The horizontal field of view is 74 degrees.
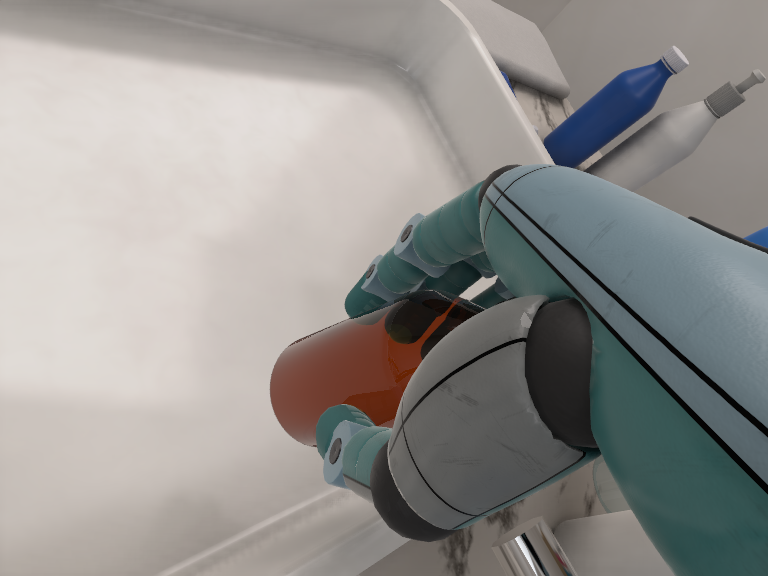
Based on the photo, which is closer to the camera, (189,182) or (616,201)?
(616,201)

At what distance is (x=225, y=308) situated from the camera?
0.341 meters

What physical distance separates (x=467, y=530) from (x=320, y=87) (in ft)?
1.393

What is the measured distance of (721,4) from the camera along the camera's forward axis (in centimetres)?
104.3

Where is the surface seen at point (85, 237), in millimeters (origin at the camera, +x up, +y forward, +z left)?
(31, 310, 182)

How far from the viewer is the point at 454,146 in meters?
0.592

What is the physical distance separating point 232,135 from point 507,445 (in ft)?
1.276

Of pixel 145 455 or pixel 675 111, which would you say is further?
pixel 675 111

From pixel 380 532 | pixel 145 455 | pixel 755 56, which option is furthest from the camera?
pixel 755 56

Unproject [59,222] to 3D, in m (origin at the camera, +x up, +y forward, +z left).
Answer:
(0.039, 0.306, 0.195)

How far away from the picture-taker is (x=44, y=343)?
27.2cm

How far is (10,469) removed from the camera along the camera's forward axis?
240mm

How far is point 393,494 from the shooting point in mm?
117

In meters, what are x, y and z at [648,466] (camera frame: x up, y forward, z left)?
(-0.023, 0.066, -0.034)

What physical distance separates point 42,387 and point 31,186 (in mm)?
126

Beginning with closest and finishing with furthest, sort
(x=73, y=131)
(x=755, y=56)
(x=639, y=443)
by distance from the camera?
(x=639, y=443) → (x=73, y=131) → (x=755, y=56)

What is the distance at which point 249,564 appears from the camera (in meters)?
0.233

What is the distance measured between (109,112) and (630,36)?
120.9 centimetres

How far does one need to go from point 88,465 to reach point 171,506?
0.154ft

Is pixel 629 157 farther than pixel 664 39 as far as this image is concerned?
No

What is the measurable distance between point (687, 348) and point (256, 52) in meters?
0.502

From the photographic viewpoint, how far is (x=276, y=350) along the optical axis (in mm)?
348

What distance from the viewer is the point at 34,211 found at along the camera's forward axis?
300mm
